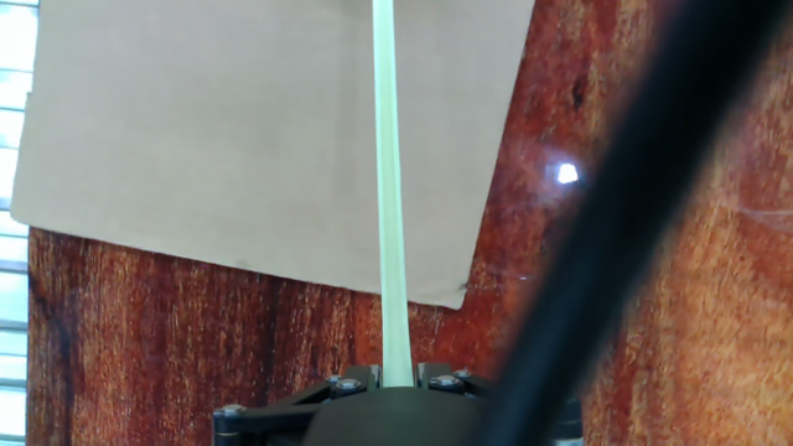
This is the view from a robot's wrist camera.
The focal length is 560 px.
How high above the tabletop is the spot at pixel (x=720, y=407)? 0.0 cm
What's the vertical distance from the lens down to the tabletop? 35.9 cm
